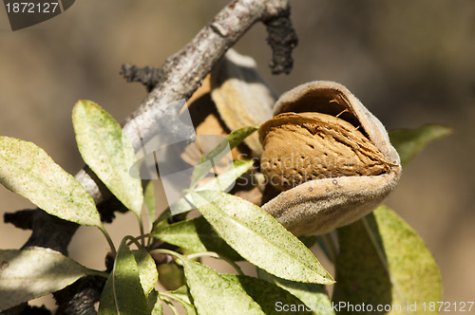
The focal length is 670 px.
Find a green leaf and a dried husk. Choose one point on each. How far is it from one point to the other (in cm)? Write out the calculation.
Green leaf: at (259, 237), depth ≈ 16.9 cm
Dried husk: at (337, 144), depth ≈ 17.3 cm
Offset across the image ≈ 3.1 cm
Depth offset = 17.3 - 16.9 = 0.4 cm
Total distance = √(offset across the image² + depth offset²) = √(3.1² + 0.4²) = 3.1 cm
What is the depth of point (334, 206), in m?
0.17
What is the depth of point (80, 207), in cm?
18.0
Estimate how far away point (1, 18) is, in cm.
21.8
